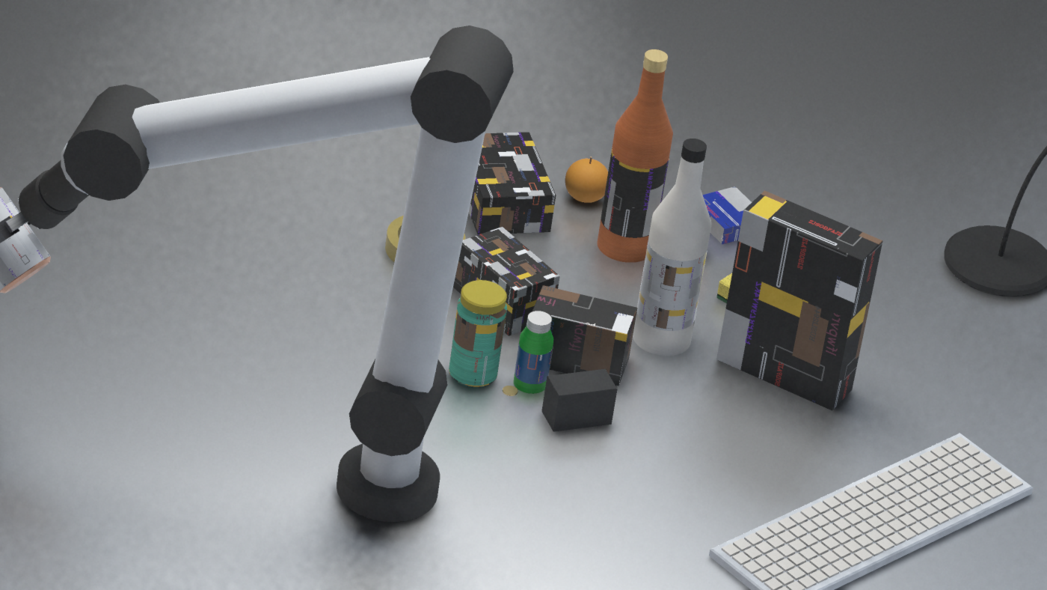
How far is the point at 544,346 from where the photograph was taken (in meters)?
5.148

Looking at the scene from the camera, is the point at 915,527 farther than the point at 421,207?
Yes

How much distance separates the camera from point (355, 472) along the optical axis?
495.7 centimetres

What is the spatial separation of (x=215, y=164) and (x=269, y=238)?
0.180 m

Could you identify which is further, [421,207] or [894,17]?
[894,17]

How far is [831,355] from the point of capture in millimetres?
5192

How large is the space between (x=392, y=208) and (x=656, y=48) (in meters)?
0.598

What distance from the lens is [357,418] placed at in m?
4.873

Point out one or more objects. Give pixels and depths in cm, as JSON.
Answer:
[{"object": "box", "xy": [511, 186], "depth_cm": 545.1}, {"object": "bottle", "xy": [674, 260], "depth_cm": 520.1}]

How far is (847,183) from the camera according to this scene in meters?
5.668

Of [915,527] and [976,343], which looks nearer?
[915,527]

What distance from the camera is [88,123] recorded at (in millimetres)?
4662

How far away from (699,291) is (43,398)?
852 mm

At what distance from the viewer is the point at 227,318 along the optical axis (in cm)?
524.0

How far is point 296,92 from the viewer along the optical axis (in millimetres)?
4642

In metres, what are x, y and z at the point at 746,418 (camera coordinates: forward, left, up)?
(5.199, -0.282, -0.156)

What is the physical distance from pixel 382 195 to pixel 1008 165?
2.963 feet

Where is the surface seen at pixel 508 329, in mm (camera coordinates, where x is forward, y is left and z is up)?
(5276, 20, -44)
